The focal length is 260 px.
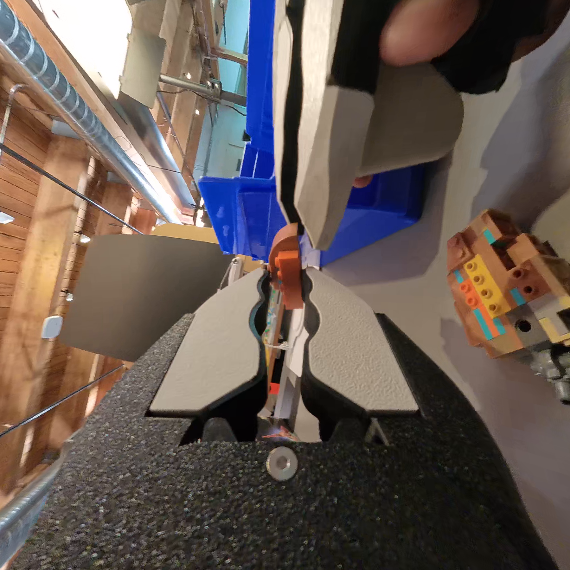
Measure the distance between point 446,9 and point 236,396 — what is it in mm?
108

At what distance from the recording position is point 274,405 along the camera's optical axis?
874 mm

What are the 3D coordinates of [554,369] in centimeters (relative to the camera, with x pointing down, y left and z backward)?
(3.2, -10.3, -9.7)

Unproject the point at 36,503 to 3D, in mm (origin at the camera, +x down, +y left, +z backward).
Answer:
(2249, 2549, -2575)

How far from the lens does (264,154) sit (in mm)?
471

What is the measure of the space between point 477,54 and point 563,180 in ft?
0.25

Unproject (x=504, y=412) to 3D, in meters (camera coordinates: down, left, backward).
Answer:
(0.062, -0.107, -0.123)

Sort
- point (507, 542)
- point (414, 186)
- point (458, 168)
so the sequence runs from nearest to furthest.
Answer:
1. point (507, 542)
2. point (458, 168)
3. point (414, 186)

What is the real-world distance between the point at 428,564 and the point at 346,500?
1.3 cm

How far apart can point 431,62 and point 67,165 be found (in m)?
4.14

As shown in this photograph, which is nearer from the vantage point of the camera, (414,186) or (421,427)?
(421,427)

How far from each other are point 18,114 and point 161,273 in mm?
3535

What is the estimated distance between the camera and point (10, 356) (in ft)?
9.25

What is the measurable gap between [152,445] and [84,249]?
5.01 metres

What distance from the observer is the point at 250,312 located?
0.311 feet

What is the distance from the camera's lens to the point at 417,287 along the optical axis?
0.664 ft

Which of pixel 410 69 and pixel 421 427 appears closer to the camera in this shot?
pixel 421 427

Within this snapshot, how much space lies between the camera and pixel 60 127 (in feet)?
9.78

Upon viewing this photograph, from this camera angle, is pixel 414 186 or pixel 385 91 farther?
pixel 414 186

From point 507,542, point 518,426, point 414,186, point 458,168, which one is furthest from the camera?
point 414,186

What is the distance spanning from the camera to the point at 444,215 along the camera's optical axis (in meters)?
0.19

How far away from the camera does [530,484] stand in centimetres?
10.8

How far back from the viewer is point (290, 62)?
0.11 m
